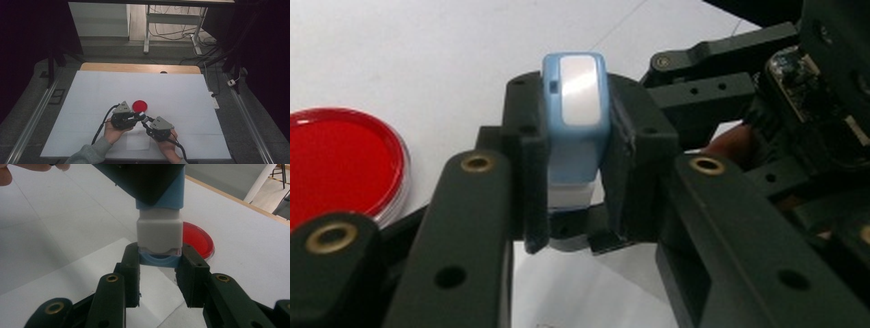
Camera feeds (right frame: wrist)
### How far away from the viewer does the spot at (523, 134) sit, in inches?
3.3 inches

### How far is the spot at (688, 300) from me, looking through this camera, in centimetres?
7.7 centimetres

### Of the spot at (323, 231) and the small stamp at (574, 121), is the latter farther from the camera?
yes

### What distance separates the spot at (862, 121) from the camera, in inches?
4.6 inches

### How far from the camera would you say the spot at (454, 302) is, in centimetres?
4.9 centimetres

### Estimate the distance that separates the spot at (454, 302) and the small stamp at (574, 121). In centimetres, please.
5.8 centimetres

